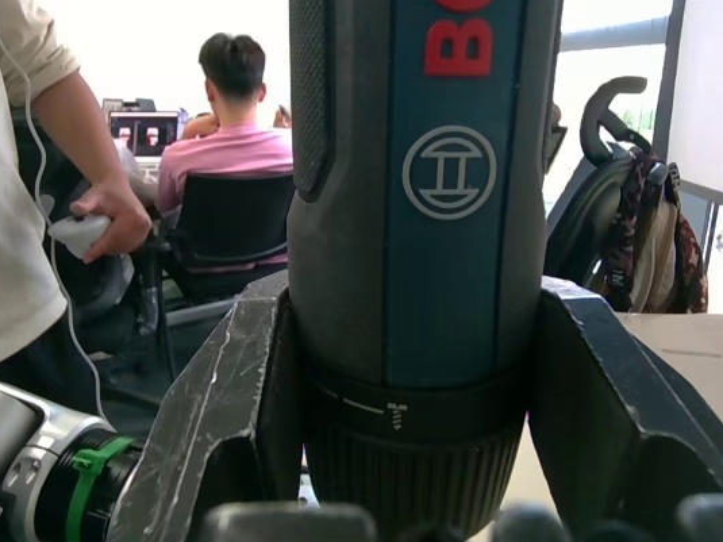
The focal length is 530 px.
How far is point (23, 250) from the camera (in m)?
0.644
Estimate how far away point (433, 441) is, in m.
0.075
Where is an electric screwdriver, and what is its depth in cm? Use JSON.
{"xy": [426, 4], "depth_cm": 5.9}
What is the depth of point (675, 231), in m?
0.952
